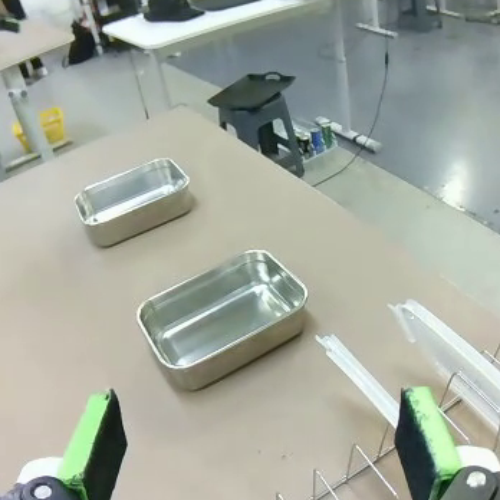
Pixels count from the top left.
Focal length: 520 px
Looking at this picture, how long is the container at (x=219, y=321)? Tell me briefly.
Looks like 0.196m.
